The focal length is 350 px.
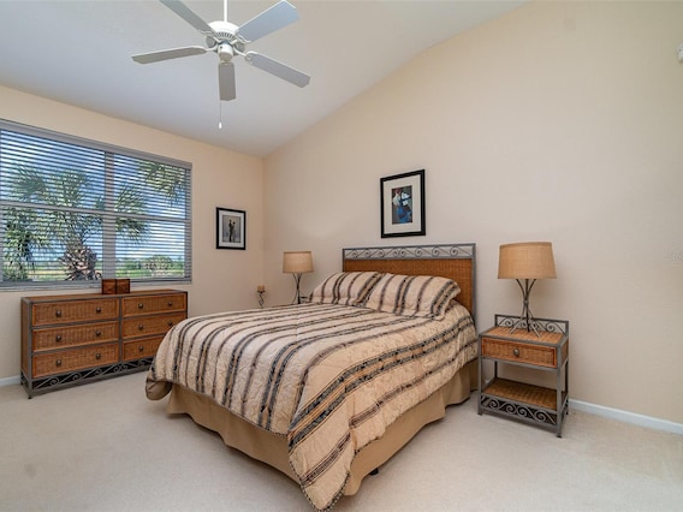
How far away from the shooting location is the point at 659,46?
8.31ft

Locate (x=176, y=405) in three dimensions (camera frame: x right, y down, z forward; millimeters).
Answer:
(-1256, 1135, 2585)

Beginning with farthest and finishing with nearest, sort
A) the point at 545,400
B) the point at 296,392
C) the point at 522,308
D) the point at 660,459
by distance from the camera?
1. the point at 522,308
2. the point at 545,400
3. the point at 660,459
4. the point at 296,392

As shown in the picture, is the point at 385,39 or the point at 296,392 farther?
the point at 385,39

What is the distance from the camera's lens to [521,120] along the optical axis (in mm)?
3101

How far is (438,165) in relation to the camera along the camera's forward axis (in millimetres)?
3603

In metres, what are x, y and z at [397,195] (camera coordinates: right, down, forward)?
(0.61, -0.67, 3.86)

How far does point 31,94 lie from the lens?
3.24 meters

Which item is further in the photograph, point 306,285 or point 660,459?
point 306,285

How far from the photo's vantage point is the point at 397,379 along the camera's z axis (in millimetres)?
2078

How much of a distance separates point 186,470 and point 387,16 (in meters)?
3.77

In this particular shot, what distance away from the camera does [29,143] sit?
327 centimetres

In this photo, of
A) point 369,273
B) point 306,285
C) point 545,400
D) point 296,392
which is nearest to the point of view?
point 296,392

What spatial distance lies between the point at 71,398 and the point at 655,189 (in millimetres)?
4842

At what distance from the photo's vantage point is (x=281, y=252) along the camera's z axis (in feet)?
16.9

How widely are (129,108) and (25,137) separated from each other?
3.22 feet

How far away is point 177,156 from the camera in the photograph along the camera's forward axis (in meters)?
4.37

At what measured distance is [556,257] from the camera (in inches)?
115

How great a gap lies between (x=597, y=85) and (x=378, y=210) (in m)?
2.15

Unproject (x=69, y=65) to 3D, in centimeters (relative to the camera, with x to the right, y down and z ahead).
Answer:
(-238, -166, 294)

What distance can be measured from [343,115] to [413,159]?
1216mm

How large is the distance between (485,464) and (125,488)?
1.98 metres

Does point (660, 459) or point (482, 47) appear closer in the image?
point (660, 459)
